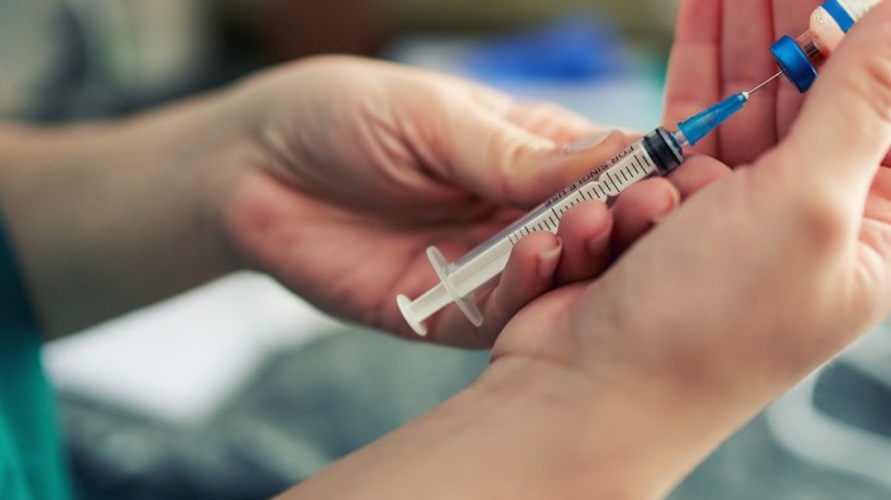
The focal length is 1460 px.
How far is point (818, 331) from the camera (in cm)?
32.9
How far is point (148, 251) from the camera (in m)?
0.45
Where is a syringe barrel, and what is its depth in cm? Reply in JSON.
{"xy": [539, 221], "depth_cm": 39.3}
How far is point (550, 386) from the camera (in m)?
0.34
